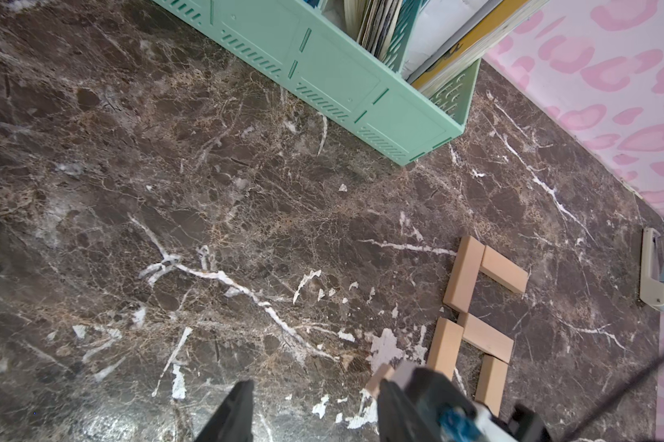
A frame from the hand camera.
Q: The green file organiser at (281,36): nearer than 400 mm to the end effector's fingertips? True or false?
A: True.
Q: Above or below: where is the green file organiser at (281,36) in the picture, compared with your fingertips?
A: Above.
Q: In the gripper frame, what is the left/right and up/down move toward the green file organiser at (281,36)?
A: Left 31 mm, up 130 mm.
